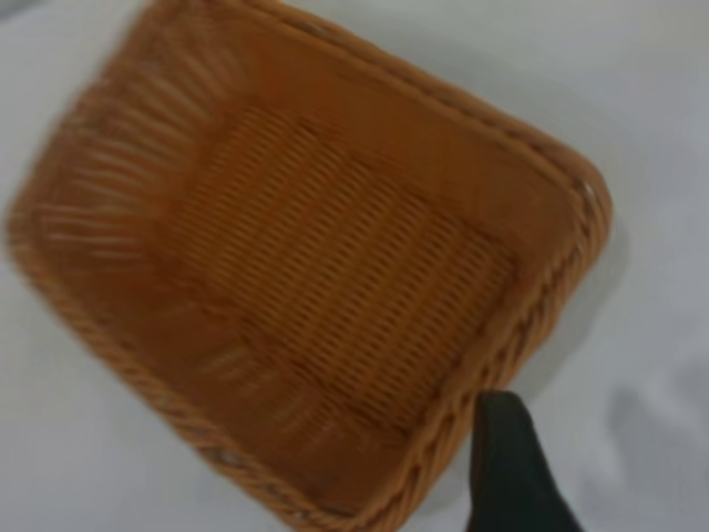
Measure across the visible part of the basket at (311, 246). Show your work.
True span ≈ 19.9 cm
Opposite edges: (164, 415), (421, 72)
Span in pixels = √((421 − 164)² + (415 − 72)²) = 429 px
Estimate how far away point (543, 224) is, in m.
0.31
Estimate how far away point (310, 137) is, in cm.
41.9
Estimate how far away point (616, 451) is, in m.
0.33
